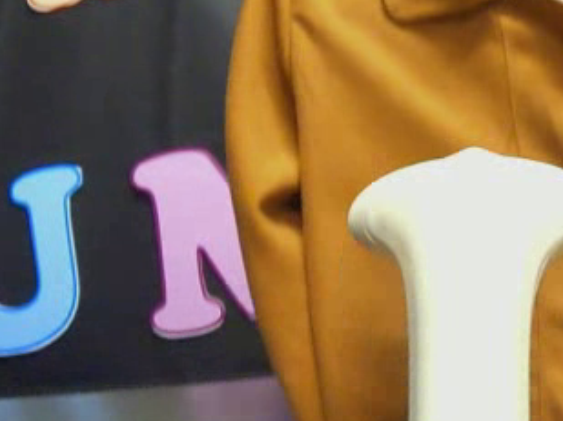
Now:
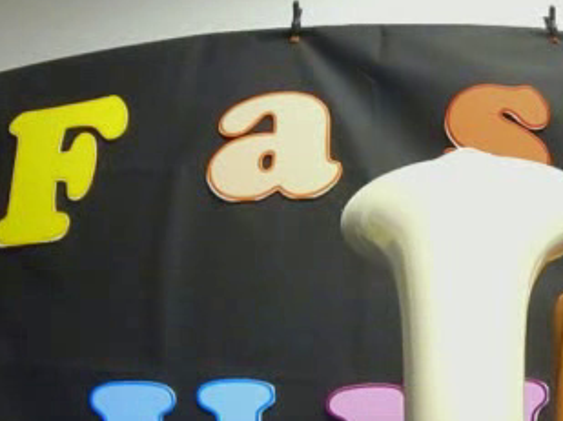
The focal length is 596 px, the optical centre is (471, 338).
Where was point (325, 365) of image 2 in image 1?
[129, 137]
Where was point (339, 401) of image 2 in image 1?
[144, 172]
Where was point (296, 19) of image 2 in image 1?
out of view
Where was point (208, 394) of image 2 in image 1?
[20, 188]
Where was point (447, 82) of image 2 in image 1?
out of view
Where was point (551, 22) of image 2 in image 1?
out of view
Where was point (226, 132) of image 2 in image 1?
out of view
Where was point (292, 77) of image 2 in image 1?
out of view
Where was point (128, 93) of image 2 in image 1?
out of view
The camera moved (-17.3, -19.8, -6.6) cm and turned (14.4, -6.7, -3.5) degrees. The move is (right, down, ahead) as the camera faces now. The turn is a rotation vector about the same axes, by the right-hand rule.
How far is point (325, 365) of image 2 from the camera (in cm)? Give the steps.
Match in image 1: (129, 137)
Lens distortion: too large to triangulate
Depth: about 91.9 cm
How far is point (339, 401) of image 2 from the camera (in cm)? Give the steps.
Match in image 1: (144, 172)
Lens distortion: too large to triangulate
Depth: about 91.4 cm
